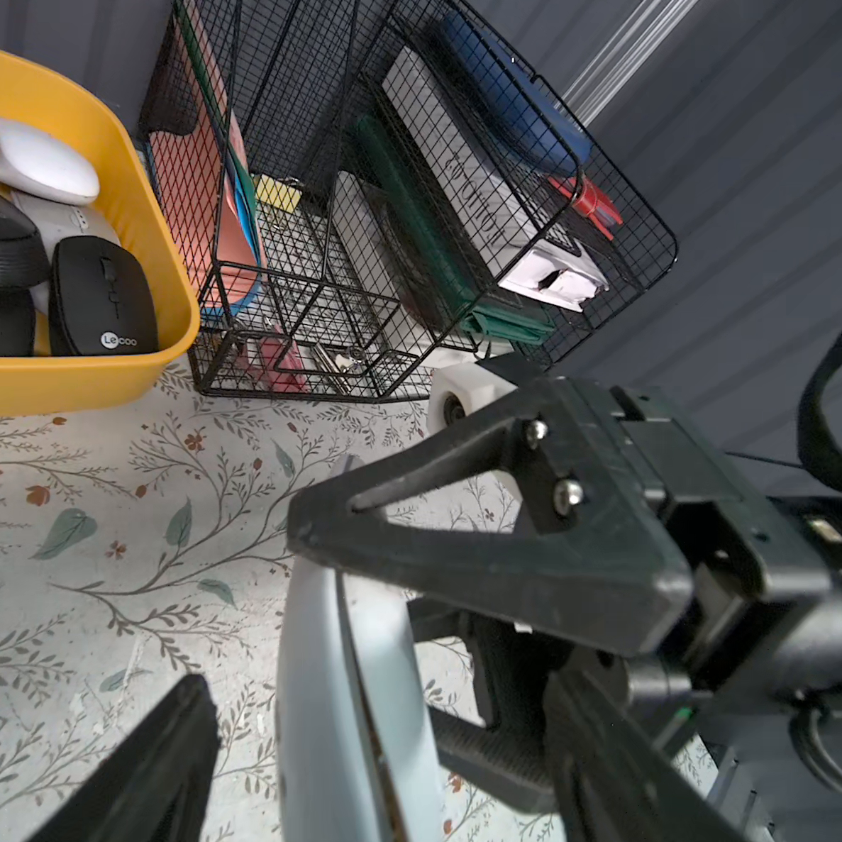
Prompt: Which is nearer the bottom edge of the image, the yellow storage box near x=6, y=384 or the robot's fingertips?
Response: the robot's fingertips

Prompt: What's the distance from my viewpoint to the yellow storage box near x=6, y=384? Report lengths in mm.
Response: roughly 234 millimeters

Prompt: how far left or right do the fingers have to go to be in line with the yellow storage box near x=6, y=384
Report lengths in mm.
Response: 182 millimeters to the left

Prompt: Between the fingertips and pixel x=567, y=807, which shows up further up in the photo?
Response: the fingertips

